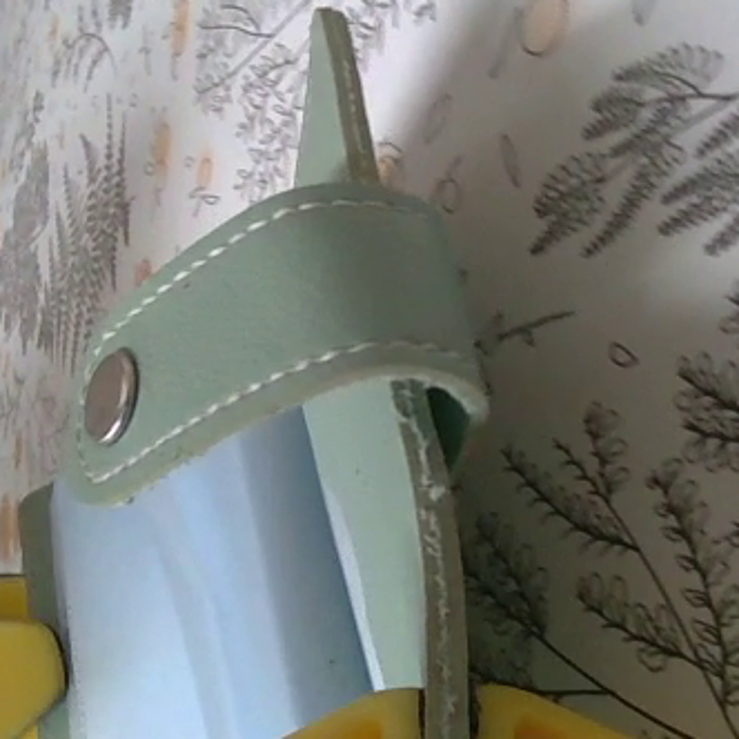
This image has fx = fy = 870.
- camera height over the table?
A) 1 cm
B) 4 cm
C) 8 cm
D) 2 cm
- C)
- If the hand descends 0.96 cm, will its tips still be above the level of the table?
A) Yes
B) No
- A)
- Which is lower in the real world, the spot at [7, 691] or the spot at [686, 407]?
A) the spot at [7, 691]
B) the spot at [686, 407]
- B)
